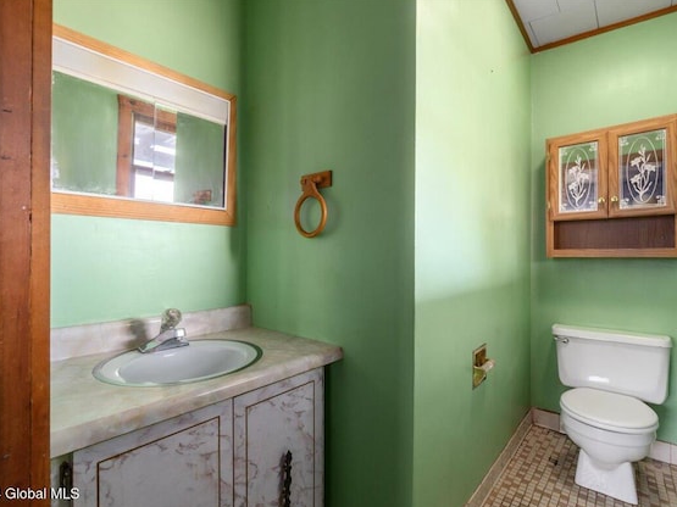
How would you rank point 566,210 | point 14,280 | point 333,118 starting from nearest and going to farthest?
point 14,280 → point 333,118 → point 566,210

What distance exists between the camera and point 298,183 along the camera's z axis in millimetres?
1393

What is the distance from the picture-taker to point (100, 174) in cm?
118

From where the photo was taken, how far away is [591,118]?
2.04 meters

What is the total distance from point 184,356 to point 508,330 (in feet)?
5.26

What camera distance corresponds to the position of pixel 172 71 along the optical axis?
137cm

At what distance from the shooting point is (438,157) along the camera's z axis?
117 centimetres

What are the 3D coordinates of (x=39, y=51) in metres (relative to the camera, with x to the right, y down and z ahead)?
(-0.43, -0.29, 0.50)

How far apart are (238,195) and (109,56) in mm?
662

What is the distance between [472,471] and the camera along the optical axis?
4.73 feet

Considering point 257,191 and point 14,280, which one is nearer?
point 14,280

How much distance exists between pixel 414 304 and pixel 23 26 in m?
1.00

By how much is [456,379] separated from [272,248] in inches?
36.6

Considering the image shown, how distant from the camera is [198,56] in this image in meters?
1.46

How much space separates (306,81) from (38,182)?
1.10 m

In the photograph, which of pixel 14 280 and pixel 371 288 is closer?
pixel 14 280

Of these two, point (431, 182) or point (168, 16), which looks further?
point (168, 16)

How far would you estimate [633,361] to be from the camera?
1.78m

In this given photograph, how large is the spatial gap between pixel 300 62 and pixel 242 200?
0.65m

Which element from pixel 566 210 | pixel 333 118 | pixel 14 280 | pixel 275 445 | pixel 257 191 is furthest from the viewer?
pixel 566 210

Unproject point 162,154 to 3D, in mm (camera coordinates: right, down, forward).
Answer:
(-681, -386, 1336)

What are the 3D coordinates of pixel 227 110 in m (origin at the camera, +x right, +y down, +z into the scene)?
(-0.50, -0.65, 1.54)

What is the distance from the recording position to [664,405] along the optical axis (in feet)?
5.99
